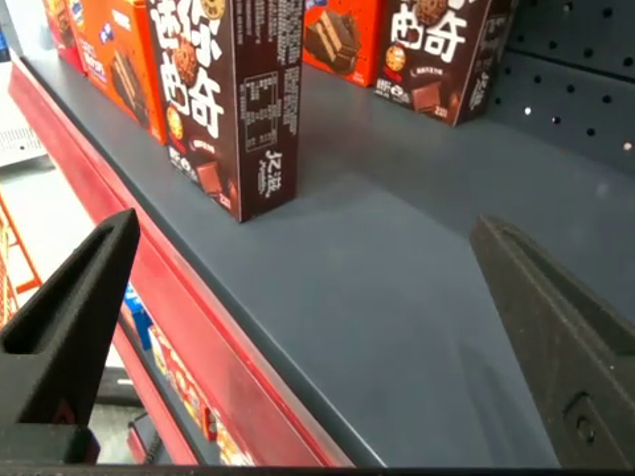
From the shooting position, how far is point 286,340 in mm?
219

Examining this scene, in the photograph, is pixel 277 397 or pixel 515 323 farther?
pixel 277 397

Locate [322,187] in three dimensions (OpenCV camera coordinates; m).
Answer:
(0.002, -0.037, 0.318)

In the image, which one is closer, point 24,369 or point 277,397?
point 24,369

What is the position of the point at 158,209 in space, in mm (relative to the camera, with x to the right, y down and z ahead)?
(-107, -19, 283)

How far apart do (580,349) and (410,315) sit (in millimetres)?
155

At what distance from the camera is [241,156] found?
24.7cm

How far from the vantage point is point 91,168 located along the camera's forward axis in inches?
12.80

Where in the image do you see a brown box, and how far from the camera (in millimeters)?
(233,91), 221 millimeters

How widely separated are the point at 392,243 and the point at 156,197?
0.529 feet

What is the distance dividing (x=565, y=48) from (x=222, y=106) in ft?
0.949

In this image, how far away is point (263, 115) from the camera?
0.241m

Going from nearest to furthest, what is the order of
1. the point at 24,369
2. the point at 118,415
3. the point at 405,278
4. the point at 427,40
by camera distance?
the point at 24,369
the point at 405,278
the point at 427,40
the point at 118,415

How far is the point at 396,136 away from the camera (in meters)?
0.384

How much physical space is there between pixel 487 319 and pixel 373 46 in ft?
0.988

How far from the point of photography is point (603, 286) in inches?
10.52

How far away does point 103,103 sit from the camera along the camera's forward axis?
0.386m

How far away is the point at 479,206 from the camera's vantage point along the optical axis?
1.032 feet
